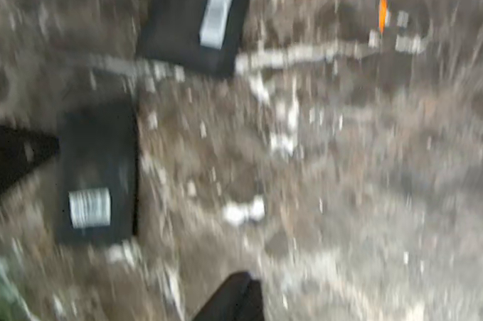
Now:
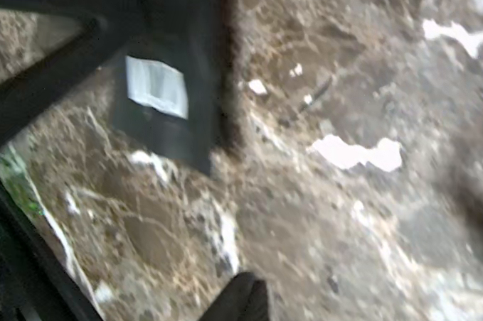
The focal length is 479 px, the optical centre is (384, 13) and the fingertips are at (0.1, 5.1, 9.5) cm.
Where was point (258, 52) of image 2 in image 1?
[193, 170]
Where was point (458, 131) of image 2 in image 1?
[287, 188]
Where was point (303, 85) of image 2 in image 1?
[216, 183]
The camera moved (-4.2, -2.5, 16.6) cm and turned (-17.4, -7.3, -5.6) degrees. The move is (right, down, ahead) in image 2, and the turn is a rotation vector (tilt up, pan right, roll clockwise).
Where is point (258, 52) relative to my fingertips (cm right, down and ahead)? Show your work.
Same point in image 1: (193, 170)
Lens distortion: small, but non-square pixels can throw off triangulation
Depth ≈ 15.7 cm
Right of the camera = (x - centre x) * depth / focal length = (258 - 384) * 15.7 / 479 = -4.1 cm
Down from the camera = (y - centre y) * depth / focal length = (52 - 13) * 15.7 / 479 = 1.3 cm
Offset = (right, down, depth) - fingertips = (-4.1, 1.3, 15.7) - (0.1, 5.1, 9.5) = (-4.2, -3.8, 6.2) cm
If I closed now, would that point be between the fingertips? no
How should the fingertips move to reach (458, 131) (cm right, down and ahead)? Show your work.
Same point in image 1: (287, 188)
Lens distortion: small
With the camera's turn undone = (287, 188) rotated by (17.4, 7.3, 5.6) degrees = (345, 27)
Shift in x = 345 - 458 = -113 px
Pixels from centre = 345 - 384 = -39 px
Depth = (focal length * move right - pixels from centre * move ahead) / shift = (479 * (-4.2) - (-39) * 16.6) / (-113) = (-2011.8 - (-647.4)) / (-113) = -1364.4 / (-113) = 12.1 cm
Right of the camera ≈ 1.9 cm
Down from the camera ≈ 2.8 cm
Offset = (right, down, depth) - fingertips = (1.9, 2.8, 12.1) - (0.1, 5.1, 9.5) = (1.8, -2.3, 2.6) cm
If I closed now, would that point be between the fingertips? no
